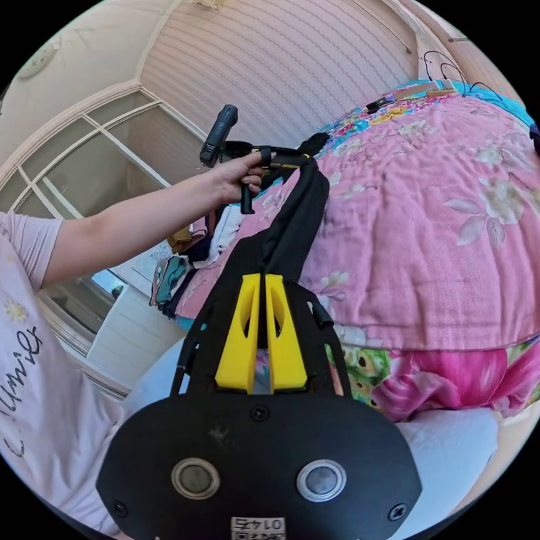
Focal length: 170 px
Checking point x=375, y=146 against point x=293, y=130, the farther from the camera turns out to be point x=293, y=130.
Relative to the camera, point x=381, y=312 sits at a depth of 17.0 cm.
Point x=361, y=136 has a depth from the camera of 53.7 cm.
Judging by eye, point x=300, y=351 is 6.8 cm from the camera.
Comparing how far point x=390, y=361 and point x=387, y=251 are from the camera, the farther is point x=387, y=251.
In the real scene, point x=375, y=146 and point x=387, y=251 are separated by 44.3 cm, point to point.
The direct distance between point x=390, y=361 and point x=361, y=136 works out to 78.6 cm.
